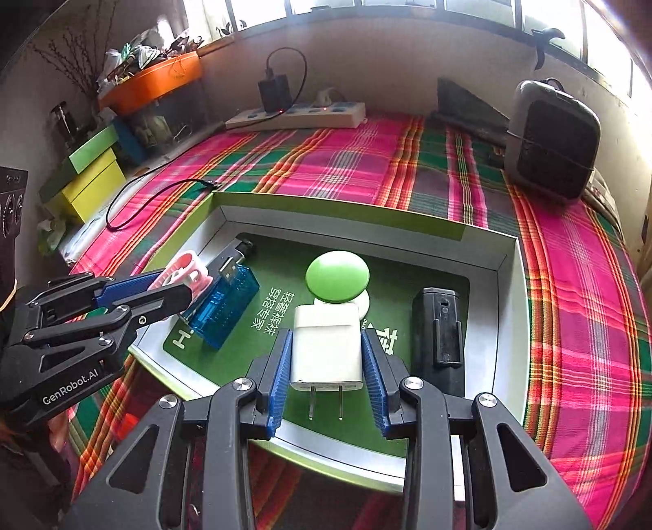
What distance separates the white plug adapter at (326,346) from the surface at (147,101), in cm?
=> roughly 57.8 centimeters
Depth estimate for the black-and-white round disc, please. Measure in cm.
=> No black-and-white round disc in view, so I can't say.
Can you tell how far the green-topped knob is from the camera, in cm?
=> About 13.1 centimeters.
